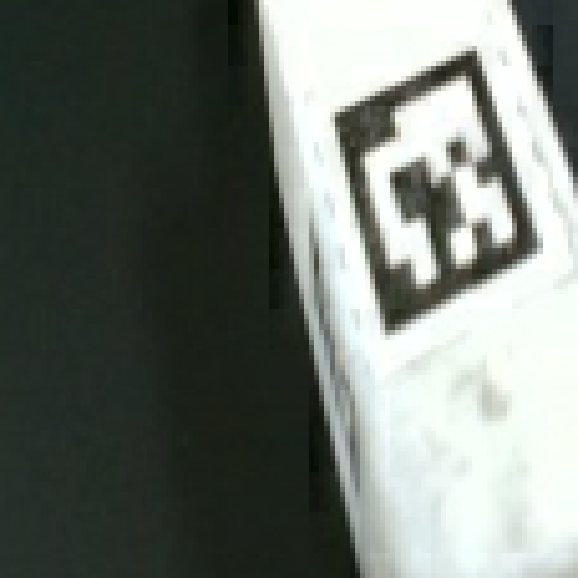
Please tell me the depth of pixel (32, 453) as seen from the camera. Close to 12.5 centimetres.
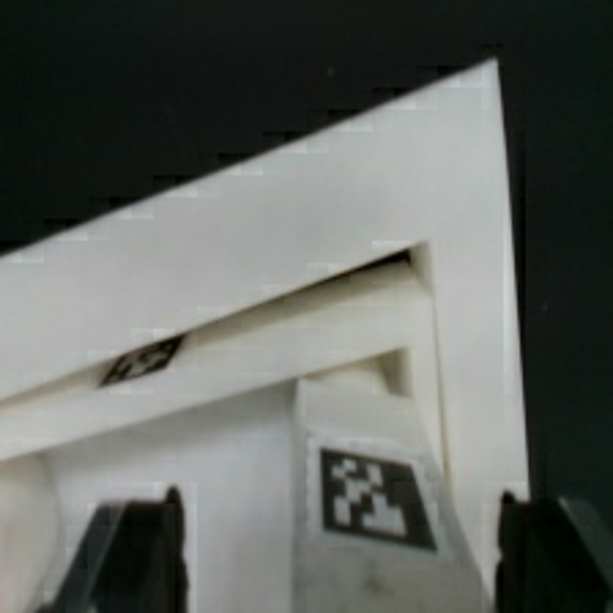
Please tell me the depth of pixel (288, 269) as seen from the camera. Close to 11.9 centimetres.
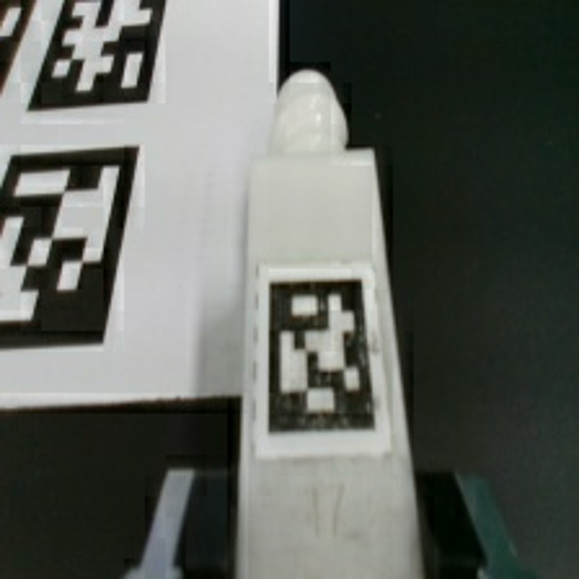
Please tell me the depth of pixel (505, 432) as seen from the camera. Close to 10.5 centimetres.
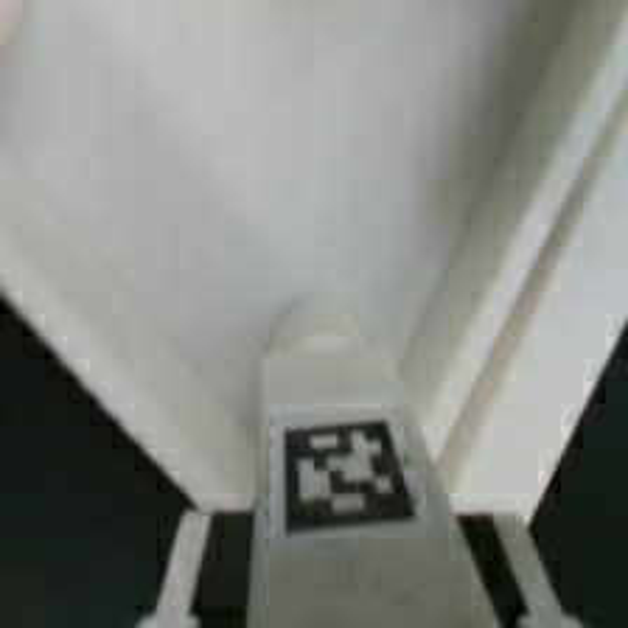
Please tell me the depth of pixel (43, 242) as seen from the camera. Close to 11.5 centimetres.
